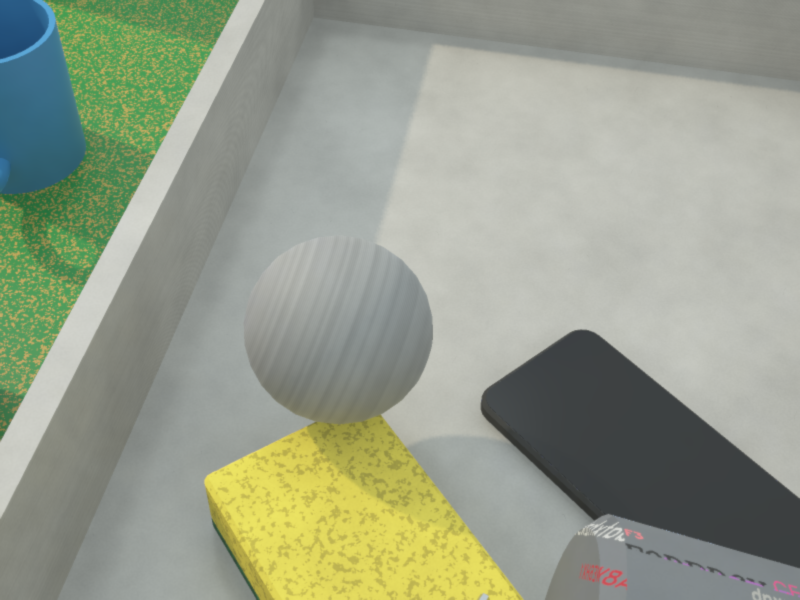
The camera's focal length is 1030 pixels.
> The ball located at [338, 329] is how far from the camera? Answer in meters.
about 0.363m
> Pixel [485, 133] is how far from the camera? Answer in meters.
about 0.592m
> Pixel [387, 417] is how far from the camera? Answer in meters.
about 0.455m
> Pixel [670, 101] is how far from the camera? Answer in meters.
about 0.618m
